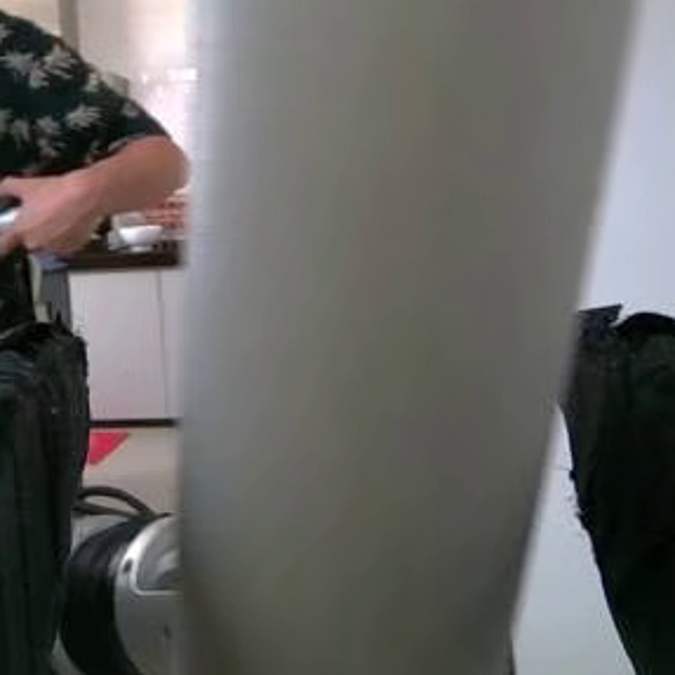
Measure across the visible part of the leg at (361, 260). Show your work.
Actual size ≈ 3.2 cm
Endpoints: (191, 254), (584, 268)
Apparent size = √((584 - 191)² + (268 - 254)²) = 393 px
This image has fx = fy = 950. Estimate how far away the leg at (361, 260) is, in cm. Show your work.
Depth = focal length × actual size / apparent size = 950 × 3.2 / 393 = 7.7 cm
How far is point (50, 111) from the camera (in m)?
1.019
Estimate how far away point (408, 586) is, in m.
0.078
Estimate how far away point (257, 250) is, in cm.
7.4
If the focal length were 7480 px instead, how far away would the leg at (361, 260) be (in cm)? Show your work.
Depth = focal length × actual size / apparent size = 7480 × 3.2 / 393 = 60.9 cm
